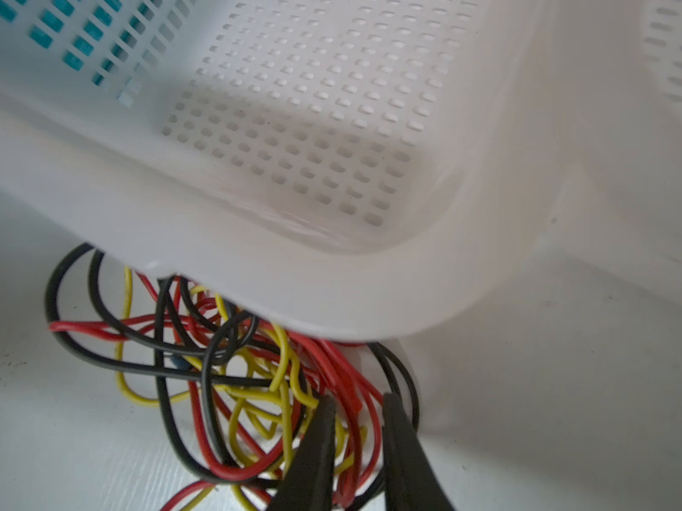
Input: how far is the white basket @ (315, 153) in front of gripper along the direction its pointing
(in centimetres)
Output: 11.6cm
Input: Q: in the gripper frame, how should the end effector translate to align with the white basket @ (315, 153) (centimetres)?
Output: 2.3cm to the left; 5.7cm up
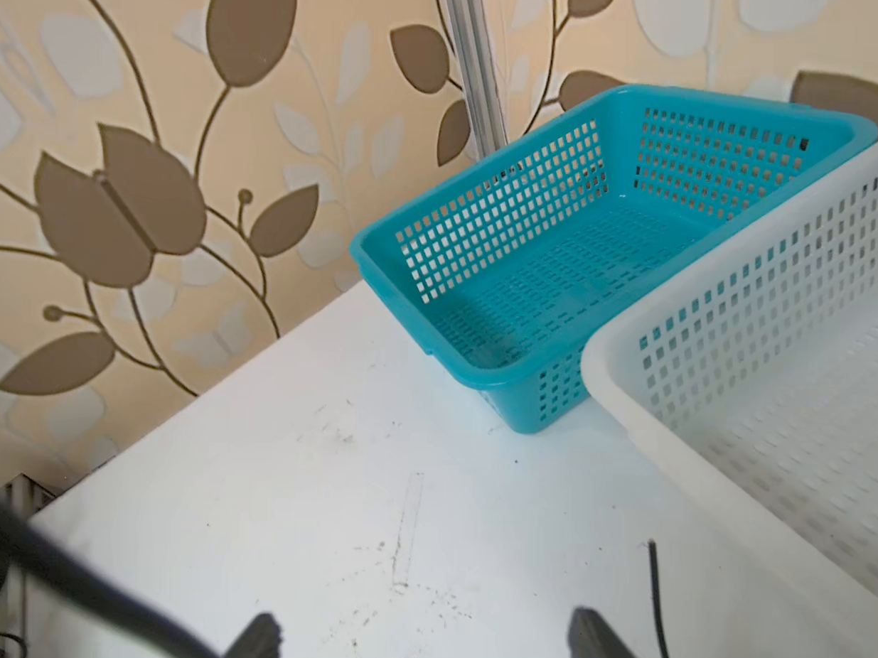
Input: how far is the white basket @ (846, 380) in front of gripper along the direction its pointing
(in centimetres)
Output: 21.8cm
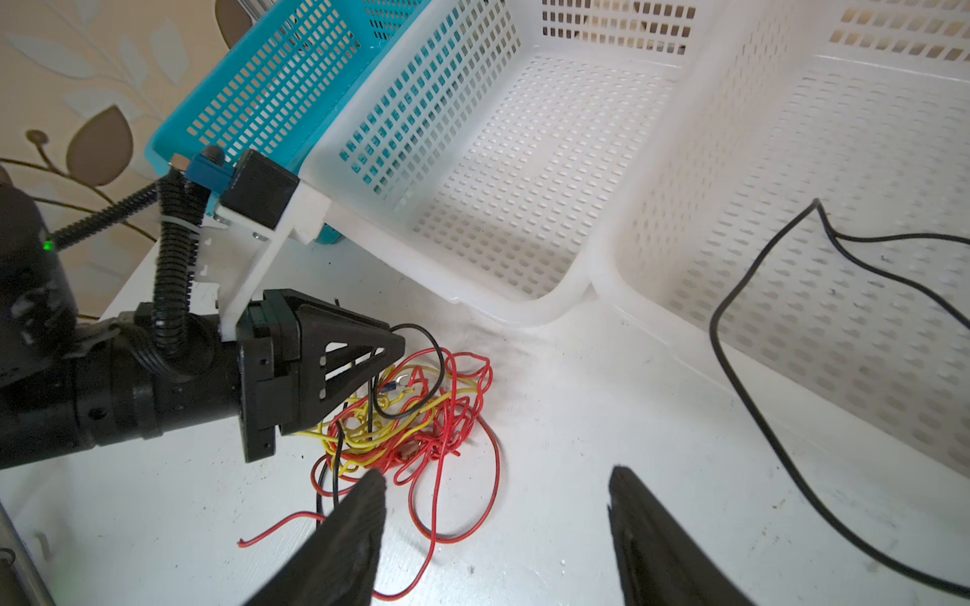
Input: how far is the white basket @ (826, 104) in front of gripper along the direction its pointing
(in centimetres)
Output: 25.0cm
